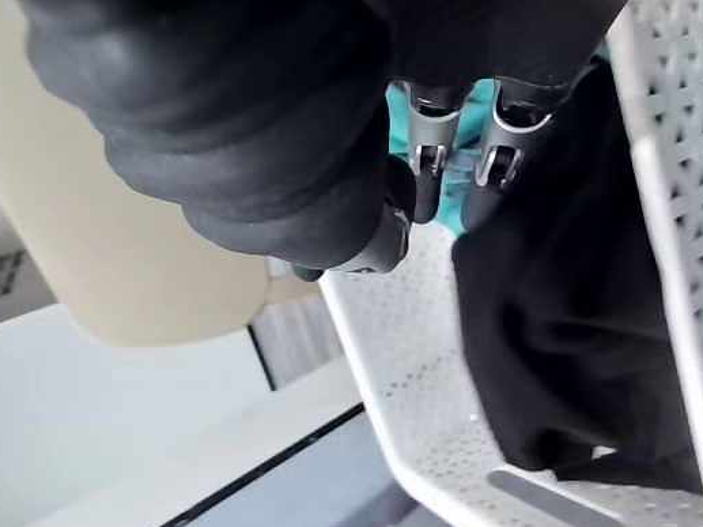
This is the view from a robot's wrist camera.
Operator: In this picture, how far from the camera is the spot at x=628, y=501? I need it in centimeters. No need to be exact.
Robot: 21 centimeters
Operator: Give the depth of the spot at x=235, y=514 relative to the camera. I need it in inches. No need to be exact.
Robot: 14 inches
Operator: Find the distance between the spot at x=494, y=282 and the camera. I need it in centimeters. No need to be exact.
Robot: 21 centimeters
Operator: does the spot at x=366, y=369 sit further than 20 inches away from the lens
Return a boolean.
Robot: False
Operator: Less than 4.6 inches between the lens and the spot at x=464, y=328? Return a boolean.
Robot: False
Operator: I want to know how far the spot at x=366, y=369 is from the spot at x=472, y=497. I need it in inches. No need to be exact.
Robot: 5 inches
